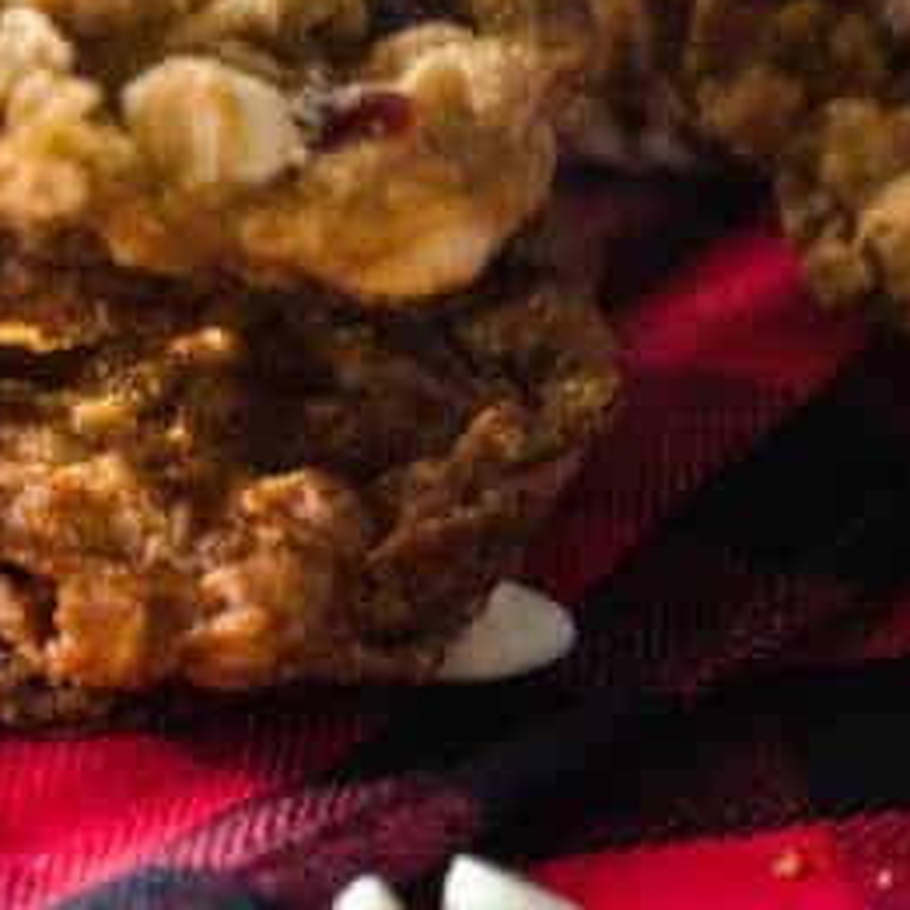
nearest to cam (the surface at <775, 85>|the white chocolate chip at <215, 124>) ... white chocolate chip at <215, 124>
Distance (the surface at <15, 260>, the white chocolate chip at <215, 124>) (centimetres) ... 1.8
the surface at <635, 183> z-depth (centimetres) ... 59.0
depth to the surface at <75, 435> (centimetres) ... 48.1
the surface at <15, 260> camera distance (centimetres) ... 47.2
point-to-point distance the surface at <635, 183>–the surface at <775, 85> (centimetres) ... 5.4
